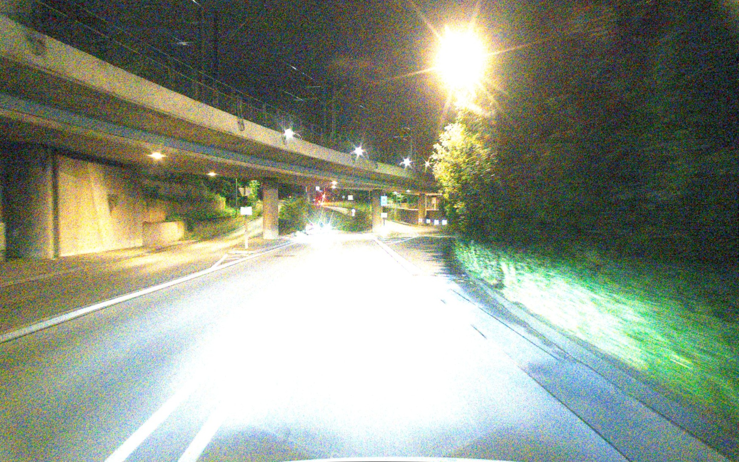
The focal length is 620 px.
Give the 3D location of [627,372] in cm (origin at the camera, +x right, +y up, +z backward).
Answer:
(246, -135, -607)

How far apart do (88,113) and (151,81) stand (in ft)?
9.34

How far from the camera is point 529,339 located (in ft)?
28.2

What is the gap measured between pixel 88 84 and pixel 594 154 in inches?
642

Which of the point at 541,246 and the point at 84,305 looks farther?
the point at 541,246

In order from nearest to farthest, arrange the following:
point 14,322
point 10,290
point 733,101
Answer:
1. point 733,101
2. point 14,322
3. point 10,290

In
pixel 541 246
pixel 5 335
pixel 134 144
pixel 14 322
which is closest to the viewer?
pixel 5 335

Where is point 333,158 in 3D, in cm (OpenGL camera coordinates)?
(-342, 527, -5032)

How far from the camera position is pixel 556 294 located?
9631mm

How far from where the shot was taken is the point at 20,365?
6.88 m

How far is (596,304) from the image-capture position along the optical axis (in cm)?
759

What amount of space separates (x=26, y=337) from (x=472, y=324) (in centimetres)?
653

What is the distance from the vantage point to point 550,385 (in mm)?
6219

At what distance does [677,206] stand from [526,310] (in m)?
4.33

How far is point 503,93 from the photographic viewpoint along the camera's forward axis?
13.1m

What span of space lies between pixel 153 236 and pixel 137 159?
1146 centimetres

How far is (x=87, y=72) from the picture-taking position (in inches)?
776

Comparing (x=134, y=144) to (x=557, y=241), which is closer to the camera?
(x=557, y=241)

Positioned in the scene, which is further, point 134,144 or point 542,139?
point 134,144

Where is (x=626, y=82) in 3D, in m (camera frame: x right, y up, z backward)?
(3.03, 1.66, -7.51)

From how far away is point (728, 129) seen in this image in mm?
5799

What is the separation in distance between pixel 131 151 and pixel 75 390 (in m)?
25.2

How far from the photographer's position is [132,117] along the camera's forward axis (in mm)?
24929
